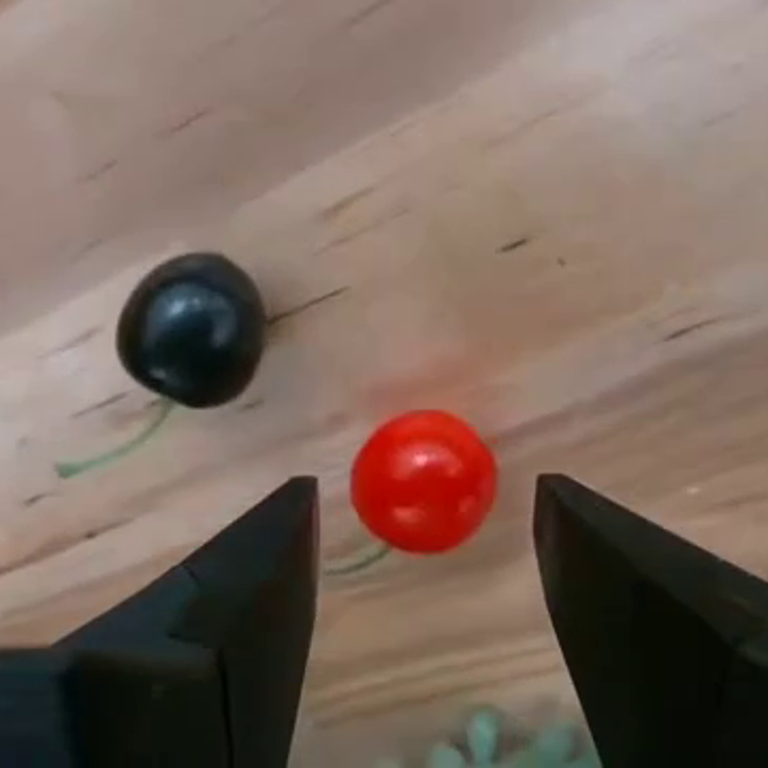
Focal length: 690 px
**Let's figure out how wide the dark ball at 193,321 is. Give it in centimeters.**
Around 2.3 centimeters.

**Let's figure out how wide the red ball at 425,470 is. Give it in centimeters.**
Around 2.5 centimeters.

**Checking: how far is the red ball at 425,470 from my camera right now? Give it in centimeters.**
Around 11.6 centimeters.

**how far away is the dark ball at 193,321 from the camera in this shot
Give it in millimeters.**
Around 108 millimeters.

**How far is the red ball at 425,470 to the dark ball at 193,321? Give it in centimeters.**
Around 4.5 centimeters.

